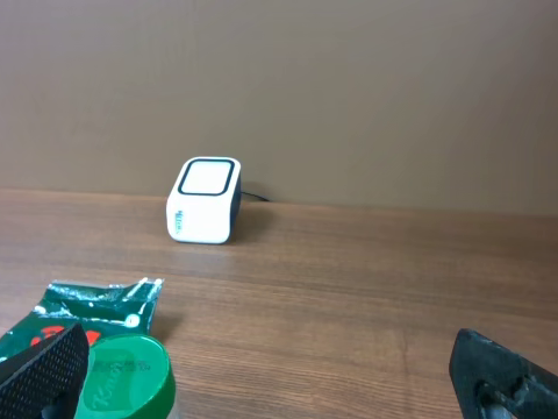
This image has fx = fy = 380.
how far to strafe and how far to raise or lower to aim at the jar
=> Move 2.4 inches left and 2.5 inches down.
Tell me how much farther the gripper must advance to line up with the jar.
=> Still 1.7 inches.
